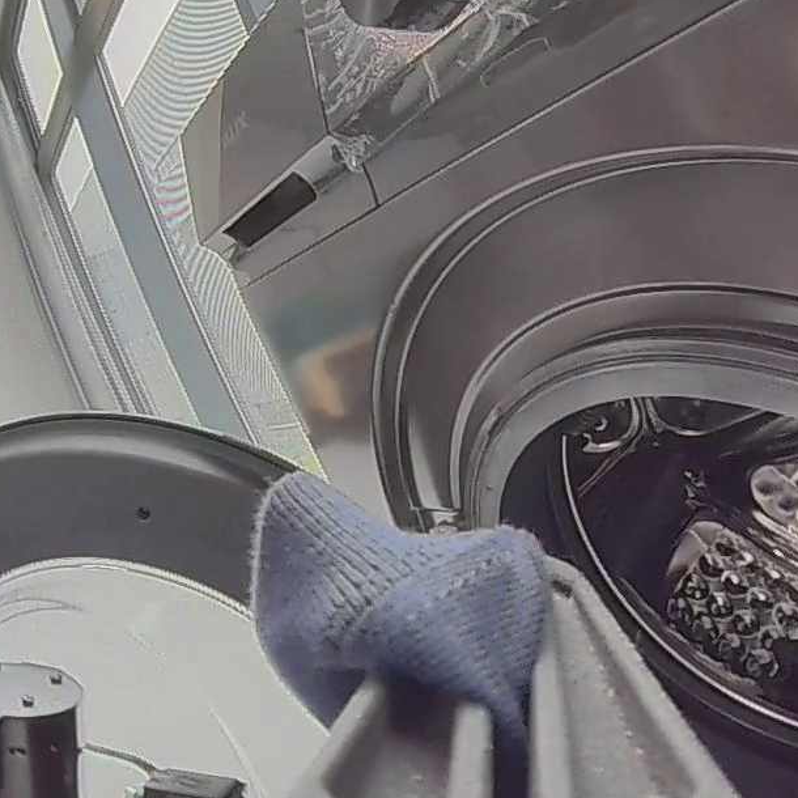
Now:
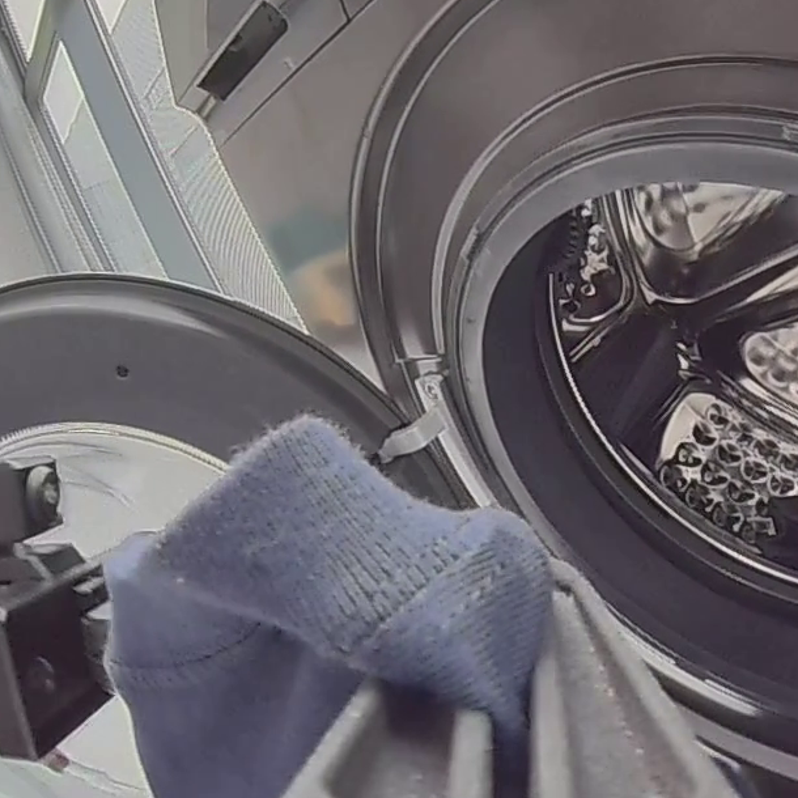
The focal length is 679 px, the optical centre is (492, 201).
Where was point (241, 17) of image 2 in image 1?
[270, 181]
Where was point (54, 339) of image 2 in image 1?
[76, 477]
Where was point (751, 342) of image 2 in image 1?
[759, 474]
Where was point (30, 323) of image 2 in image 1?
[55, 460]
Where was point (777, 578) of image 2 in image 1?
[778, 721]
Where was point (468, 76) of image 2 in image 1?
[493, 271]
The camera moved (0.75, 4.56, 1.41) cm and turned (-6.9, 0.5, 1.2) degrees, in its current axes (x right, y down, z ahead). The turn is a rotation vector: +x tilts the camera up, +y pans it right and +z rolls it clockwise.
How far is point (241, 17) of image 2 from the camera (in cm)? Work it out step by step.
In image 1: (270, 181)
Lens distortion: too large to triangulate
Depth by eye ≈ 33.9 cm
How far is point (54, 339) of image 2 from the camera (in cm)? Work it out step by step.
In image 1: (76, 477)
Lens distortion: too large to triangulate
Depth by eye ≈ 34.5 cm
